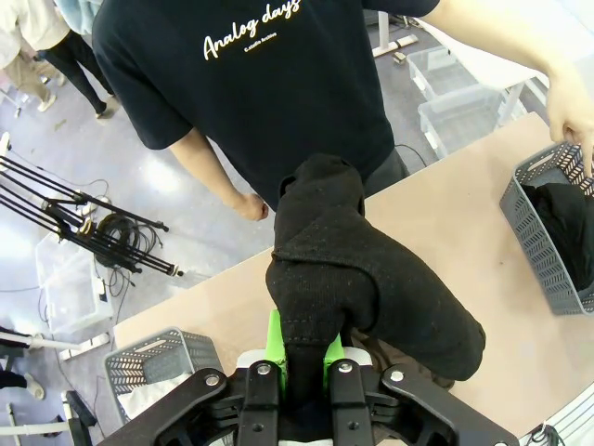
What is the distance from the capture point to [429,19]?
1.417 ft

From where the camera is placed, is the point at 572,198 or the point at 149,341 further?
the point at 149,341

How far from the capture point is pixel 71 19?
3.639 ft

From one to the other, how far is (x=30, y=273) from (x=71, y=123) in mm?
1433

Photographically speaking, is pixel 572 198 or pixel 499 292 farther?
pixel 499 292

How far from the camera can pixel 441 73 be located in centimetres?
177.2

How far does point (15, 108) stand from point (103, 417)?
4.124 meters

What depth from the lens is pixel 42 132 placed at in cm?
270.2

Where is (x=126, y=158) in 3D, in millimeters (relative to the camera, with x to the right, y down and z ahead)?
(-1212, -479, 2172)

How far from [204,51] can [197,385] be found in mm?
420

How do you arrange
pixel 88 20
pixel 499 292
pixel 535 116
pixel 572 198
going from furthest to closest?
pixel 88 20, pixel 535 116, pixel 499 292, pixel 572 198

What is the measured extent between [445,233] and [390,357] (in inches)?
10.48

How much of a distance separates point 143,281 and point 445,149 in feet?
5.864

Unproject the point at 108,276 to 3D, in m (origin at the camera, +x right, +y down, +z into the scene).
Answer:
(-1.182, 0.322, 1.875)

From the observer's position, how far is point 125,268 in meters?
1.715

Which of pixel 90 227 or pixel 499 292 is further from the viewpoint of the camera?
pixel 90 227

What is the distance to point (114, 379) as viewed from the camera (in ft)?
1.897

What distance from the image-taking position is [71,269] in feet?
6.041

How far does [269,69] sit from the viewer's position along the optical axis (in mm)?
450

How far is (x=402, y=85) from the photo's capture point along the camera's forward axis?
181.5cm

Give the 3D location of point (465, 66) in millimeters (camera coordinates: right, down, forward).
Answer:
(457, -427, 753)

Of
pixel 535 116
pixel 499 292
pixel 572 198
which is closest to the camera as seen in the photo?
pixel 572 198

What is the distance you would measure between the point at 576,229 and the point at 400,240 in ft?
1.139
